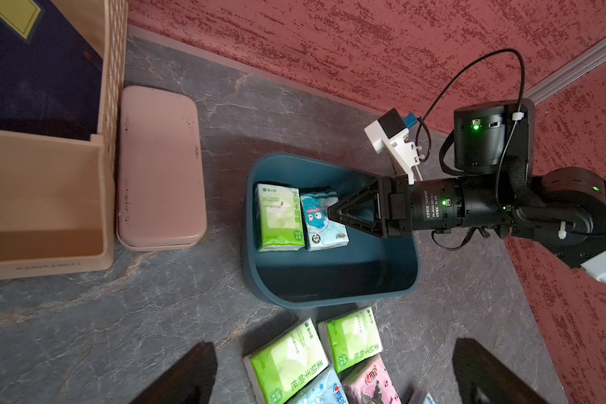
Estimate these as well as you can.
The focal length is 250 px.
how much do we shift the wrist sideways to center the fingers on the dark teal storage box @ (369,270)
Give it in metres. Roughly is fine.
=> right by 0.05
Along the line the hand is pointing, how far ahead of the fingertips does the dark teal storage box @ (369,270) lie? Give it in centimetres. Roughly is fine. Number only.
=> 24
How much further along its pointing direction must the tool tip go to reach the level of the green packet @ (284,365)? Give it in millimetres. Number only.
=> 95
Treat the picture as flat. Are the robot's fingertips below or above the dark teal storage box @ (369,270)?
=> Below
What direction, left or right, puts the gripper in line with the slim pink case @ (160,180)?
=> left
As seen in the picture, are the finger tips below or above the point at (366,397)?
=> Above
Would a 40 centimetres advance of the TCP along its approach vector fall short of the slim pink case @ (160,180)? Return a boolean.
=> False
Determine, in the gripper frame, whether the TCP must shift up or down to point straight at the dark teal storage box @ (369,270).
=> down
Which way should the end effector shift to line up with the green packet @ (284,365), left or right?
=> left
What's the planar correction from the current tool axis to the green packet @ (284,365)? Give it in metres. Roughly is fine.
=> left by 0.05 and down by 0.15
